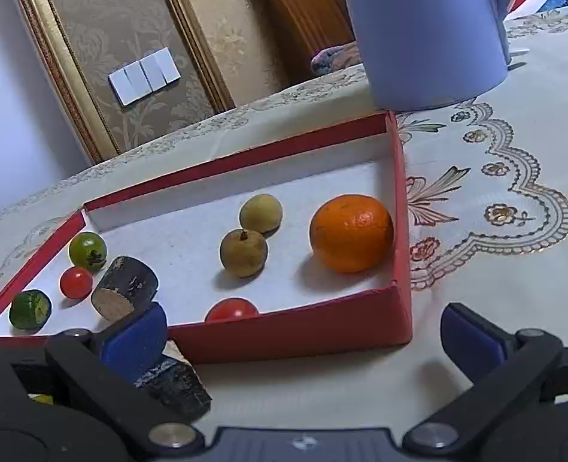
camera-to-spot at pixel (91, 69) distance (centimeters): 97.0
closer one (the spot at pixel (162, 245), the spot at pixel (456, 390)): spot at pixel (456, 390)
depth of the spot at pixel (309, 31) (centimeters): 118.4
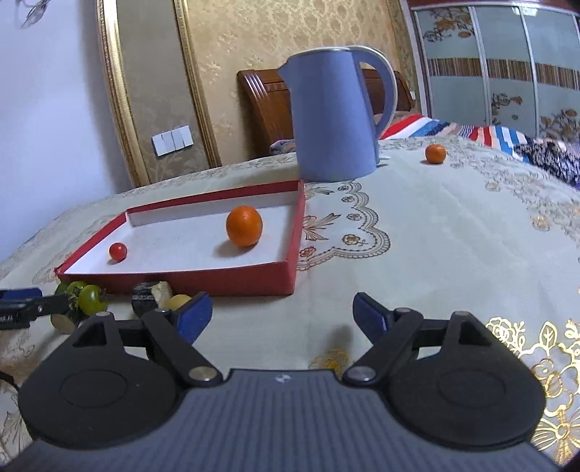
camera-to-spot at pixel (170, 98) distance (centimeters): 99.6
closer one (the spot at pixel (66, 171), the spot at pixel (354, 137)): spot at pixel (354, 137)
depth of the spot at pixel (328, 356) (centimeters): 15.6
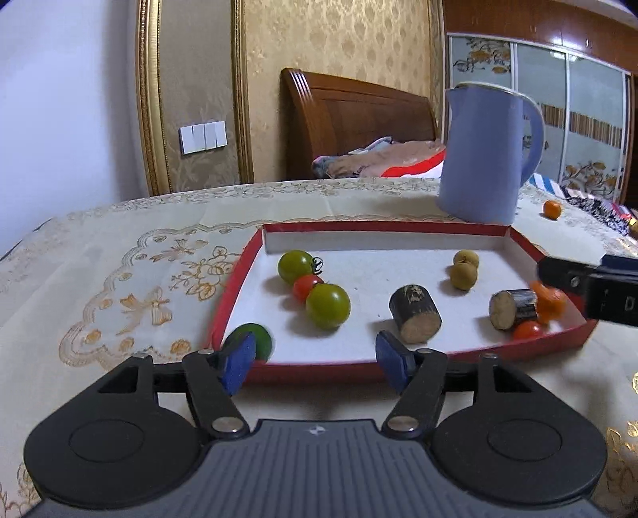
camera-to-spot at pixel (199, 119) distance (centimeters): 83.8
closer one (the spot at pixel (434, 228), the spot at pixel (197, 199)): spot at pixel (434, 228)
depth of the spot at pixel (514, 248) (centimeters): 31.7
